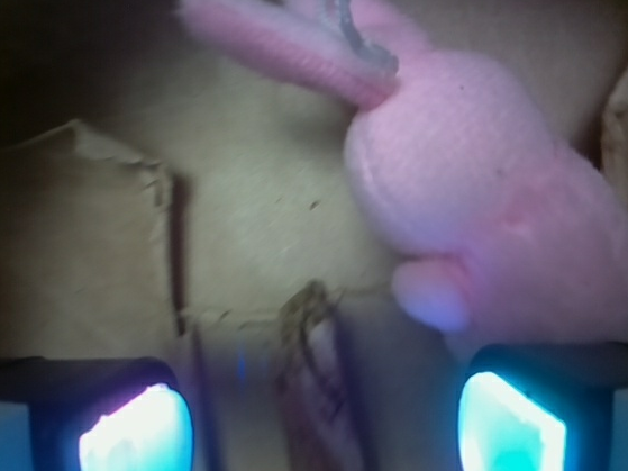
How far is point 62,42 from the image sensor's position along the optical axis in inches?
3.62

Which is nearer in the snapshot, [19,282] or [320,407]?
[320,407]

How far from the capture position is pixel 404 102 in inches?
2.74

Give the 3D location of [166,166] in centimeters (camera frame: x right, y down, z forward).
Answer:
(-3.9, -1.8, 9.6)

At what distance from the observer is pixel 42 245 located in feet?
0.326

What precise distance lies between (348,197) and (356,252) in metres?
0.014

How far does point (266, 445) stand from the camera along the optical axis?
0.309 feet

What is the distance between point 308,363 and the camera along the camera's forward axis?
0.239ft

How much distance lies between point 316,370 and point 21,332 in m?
0.093

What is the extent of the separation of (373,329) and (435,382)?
0.065 ft

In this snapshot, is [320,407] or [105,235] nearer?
[320,407]

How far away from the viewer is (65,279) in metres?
0.099

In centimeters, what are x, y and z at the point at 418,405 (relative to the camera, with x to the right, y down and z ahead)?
(2.6, 4.2, 8.9)

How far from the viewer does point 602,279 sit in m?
0.066

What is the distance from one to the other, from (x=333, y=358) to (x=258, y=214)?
0.133ft

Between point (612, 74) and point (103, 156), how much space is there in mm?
117

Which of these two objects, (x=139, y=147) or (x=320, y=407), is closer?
(x=320, y=407)

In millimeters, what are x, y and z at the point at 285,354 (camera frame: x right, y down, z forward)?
(-6, 24, 75)

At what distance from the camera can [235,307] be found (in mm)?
95

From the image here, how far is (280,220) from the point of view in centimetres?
9.3

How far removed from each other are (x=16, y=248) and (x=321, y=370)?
9.6cm
